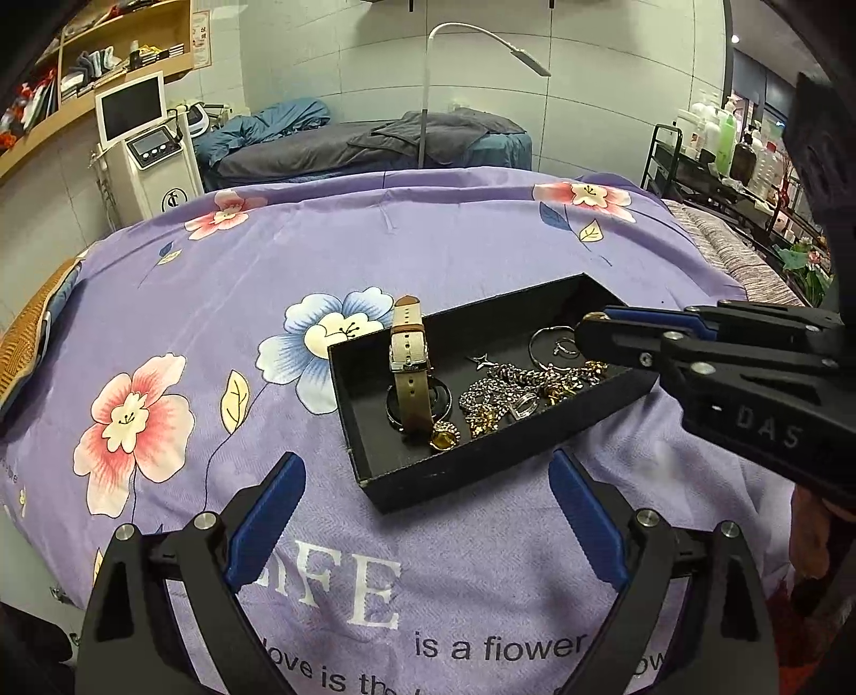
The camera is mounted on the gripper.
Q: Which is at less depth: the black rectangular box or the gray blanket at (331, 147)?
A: The black rectangular box
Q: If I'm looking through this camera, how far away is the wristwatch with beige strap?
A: 16.1 cm
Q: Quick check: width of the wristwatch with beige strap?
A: 1.9 cm
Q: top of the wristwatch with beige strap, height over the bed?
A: 5.6 cm
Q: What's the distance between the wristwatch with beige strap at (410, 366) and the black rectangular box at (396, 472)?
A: 5.3 cm
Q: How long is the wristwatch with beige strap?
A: 8.4 cm
